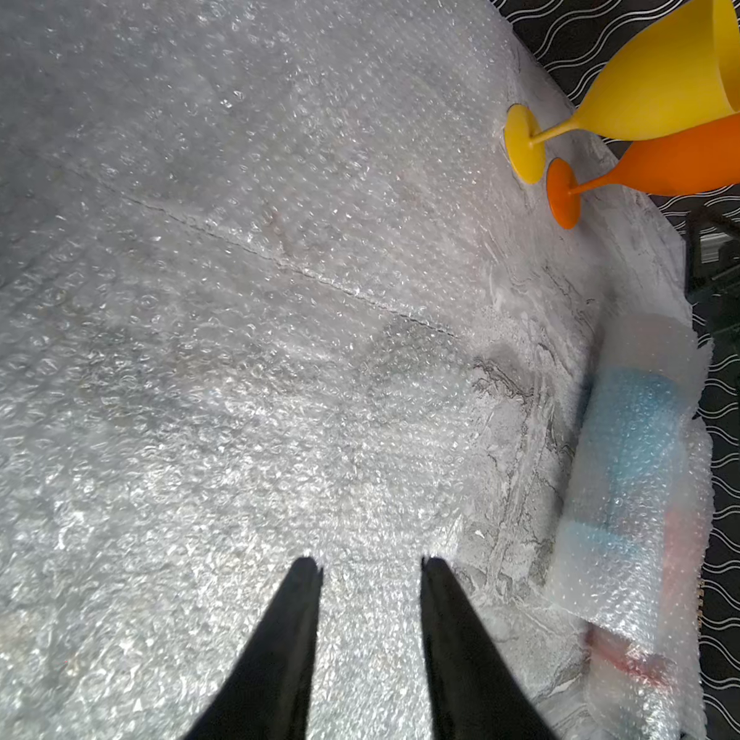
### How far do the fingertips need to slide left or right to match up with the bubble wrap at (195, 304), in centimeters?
For the bubble wrap at (195, 304): 10 centimeters left.

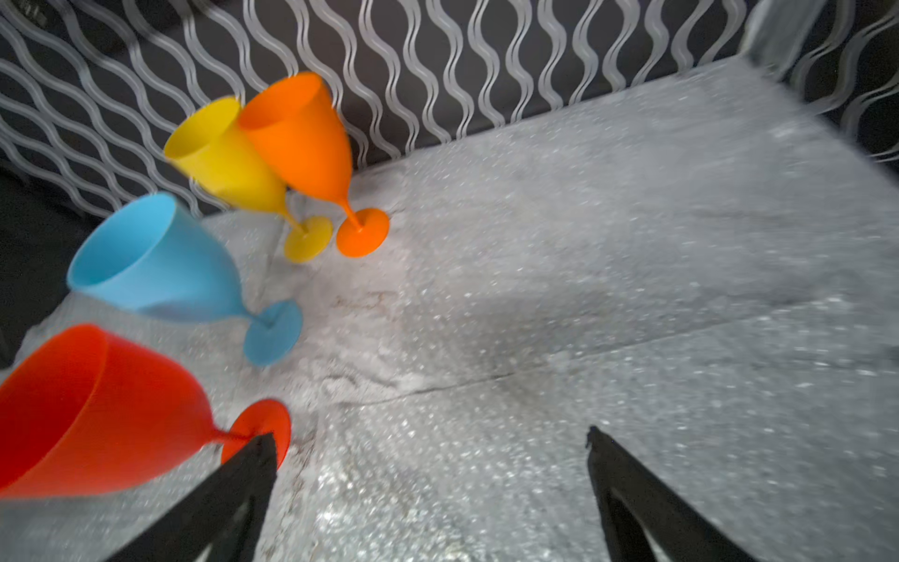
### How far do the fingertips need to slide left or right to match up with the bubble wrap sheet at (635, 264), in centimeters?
For the bubble wrap sheet at (635, 264): 18 centimeters right.

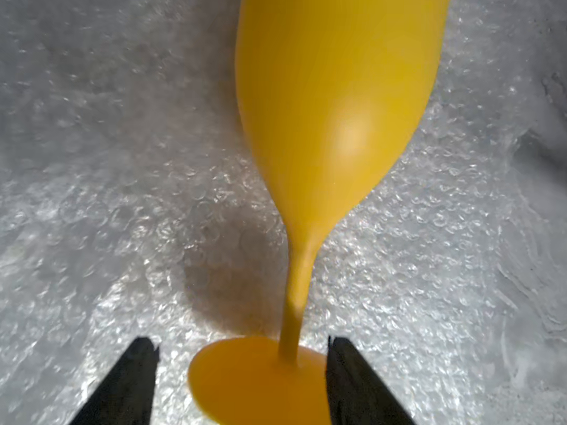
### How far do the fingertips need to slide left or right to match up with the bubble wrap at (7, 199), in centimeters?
For the bubble wrap at (7, 199): 10 centimeters left.

